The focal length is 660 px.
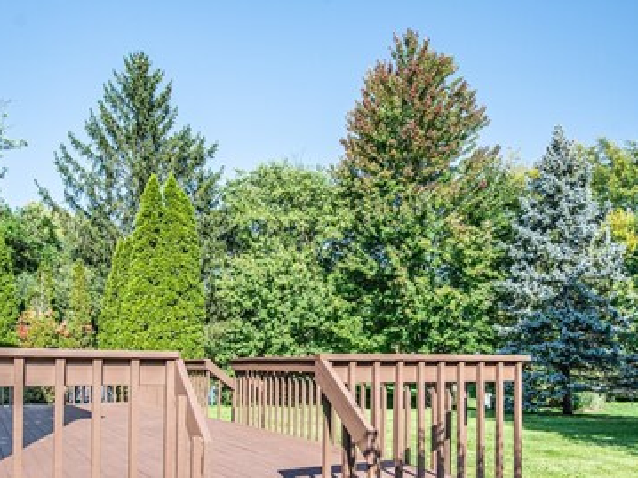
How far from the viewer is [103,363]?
3398 millimetres

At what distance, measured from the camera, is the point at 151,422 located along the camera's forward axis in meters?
9.09

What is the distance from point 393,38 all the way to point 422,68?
157 cm

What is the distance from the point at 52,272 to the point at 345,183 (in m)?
12.8

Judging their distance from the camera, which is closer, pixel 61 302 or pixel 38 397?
pixel 38 397

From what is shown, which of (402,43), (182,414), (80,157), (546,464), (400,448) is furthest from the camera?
(80,157)

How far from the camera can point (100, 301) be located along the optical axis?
76.2 feet

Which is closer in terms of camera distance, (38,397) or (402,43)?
(38,397)

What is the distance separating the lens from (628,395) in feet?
60.7

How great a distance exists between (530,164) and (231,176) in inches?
533

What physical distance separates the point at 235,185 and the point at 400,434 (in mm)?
24815

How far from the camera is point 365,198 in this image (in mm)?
18524

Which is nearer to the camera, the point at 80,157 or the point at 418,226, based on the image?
the point at 418,226

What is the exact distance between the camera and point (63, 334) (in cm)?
2091

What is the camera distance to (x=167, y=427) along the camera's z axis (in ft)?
11.4

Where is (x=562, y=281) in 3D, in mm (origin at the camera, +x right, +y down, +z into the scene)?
(6192, 1108, 16992)

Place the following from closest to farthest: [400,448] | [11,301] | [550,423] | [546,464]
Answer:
[400,448]
[546,464]
[550,423]
[11,301]

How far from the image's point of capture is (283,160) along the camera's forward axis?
98.5 ft

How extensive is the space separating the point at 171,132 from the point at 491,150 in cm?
1199

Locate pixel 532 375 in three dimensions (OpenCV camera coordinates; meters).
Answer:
(5.59, 3.61, 17.29)

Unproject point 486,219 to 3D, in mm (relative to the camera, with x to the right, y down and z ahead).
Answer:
(5274, -592, 21184)

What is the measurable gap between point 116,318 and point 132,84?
38.8ft

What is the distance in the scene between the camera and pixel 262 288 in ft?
60.3
